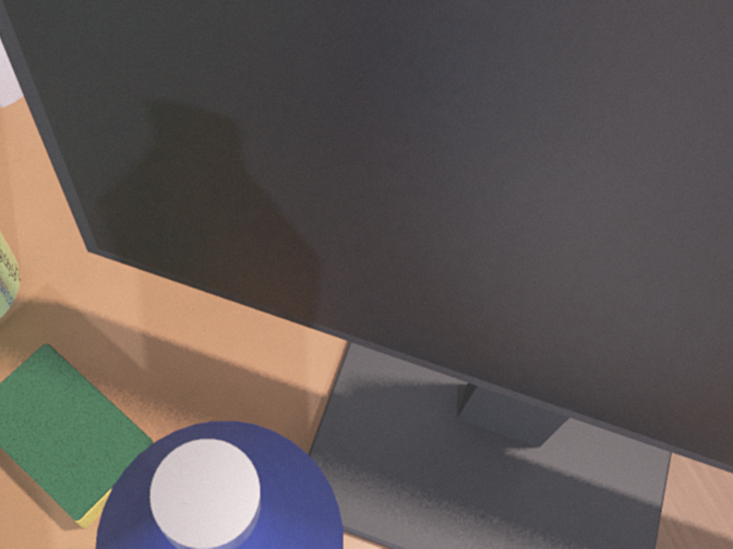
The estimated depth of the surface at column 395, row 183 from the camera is 34.2 cm.
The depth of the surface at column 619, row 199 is 30.8 cm.
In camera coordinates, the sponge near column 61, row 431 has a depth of 52.5 cm.
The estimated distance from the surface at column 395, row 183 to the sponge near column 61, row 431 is 29.8 cm.
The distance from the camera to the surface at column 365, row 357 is 58.6 cm.
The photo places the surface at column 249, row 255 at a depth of 43.8 cm.
